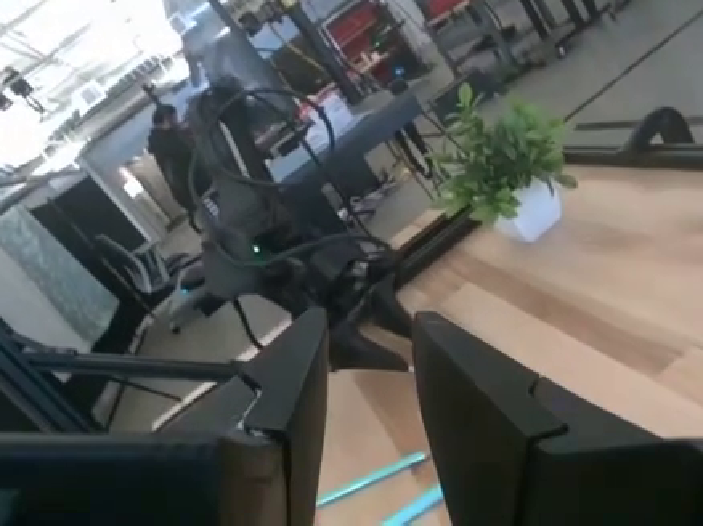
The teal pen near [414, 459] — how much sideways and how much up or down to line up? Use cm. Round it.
right 6 and down 27
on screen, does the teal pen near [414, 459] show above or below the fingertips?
below
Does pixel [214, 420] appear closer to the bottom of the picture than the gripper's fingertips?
yes
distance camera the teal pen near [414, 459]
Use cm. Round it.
43
